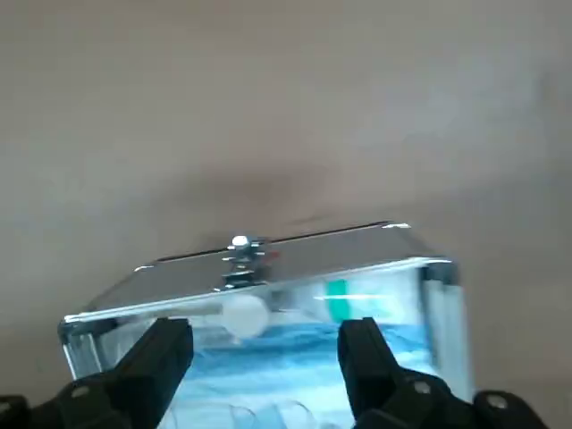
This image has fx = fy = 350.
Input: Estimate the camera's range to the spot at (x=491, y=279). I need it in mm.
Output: Estimated at 298 mm.
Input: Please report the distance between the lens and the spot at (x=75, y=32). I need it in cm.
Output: 29.0 cm or so.
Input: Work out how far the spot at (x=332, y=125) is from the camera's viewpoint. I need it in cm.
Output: About 28.7 cm from the camera.
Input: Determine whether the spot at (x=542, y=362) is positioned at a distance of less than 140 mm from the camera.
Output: no
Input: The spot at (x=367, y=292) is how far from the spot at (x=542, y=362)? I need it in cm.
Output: About 22.2 cm, straight-line.
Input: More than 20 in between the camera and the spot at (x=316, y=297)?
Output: no
